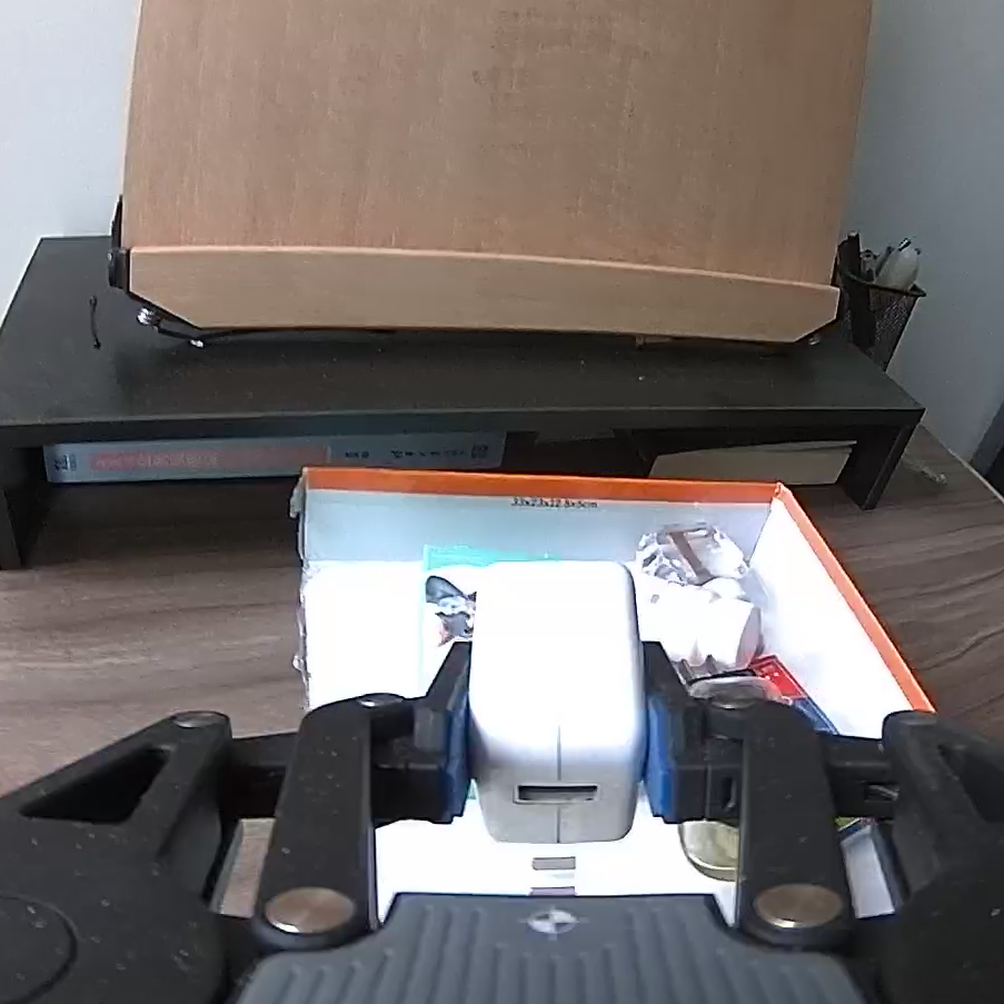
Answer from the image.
closer one? the tilted wooden board @ (x=496, y=47) / the white charger @ (x=557, y=693)
=> the white charger
How long do you think the white charger @ (x=557, y=693) is, in cm?
=> 4.8 cm
For a two-finger grasp, how wide is the white charger @ (x=557, y=693), in cm?
=> 2.7 cm
